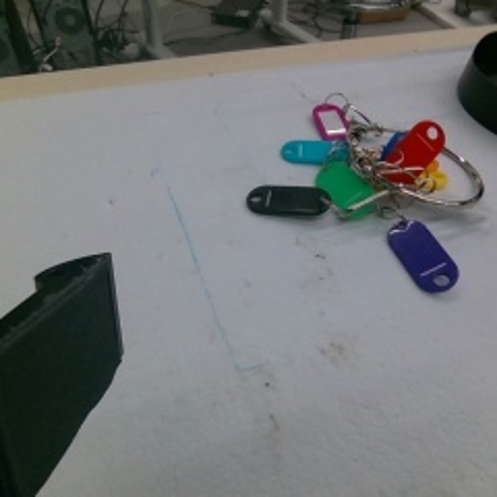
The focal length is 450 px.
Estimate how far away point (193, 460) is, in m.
0.16
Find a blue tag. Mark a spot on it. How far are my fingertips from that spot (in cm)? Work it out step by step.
Where the fingertips would meet: at (324, 278), depth ~ 11.4 cm
Blue tag: at (429, 266), depth ~ 22.7 cm
Ahead = object depth - fingertip depth = 22.7 - 11.4 = 11.3 cm
Right of the fingertips ~ 6.3 cm
Down from the fingertips ~ 0.1 cm
Straight-line distance = sqrt(ahead**2 + right**2 + down**2) = sqrt(11.3**2 + 6.3**2 + 0.1**2) = 12.9 cm
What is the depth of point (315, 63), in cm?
43.0
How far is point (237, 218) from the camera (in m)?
0.25
